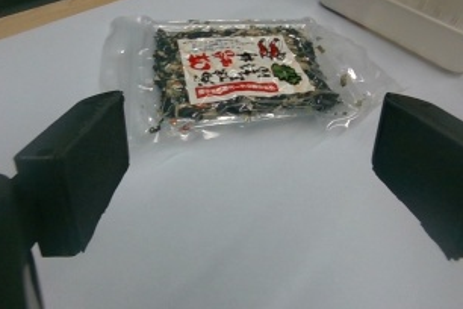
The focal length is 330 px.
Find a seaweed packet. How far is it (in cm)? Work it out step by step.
Location: (206, 74)
Edges: (102, 80), (391, 80)
Apparent size = 391 - 102 = 289 px
Actual size ≈ 28.7 cm
Distance = focal length · actual size / apparent size = 330 · 28.7 / 289 = 32.8 cm
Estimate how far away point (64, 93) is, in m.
0.302
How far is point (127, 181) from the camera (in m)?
0.248
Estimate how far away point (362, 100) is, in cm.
31.2
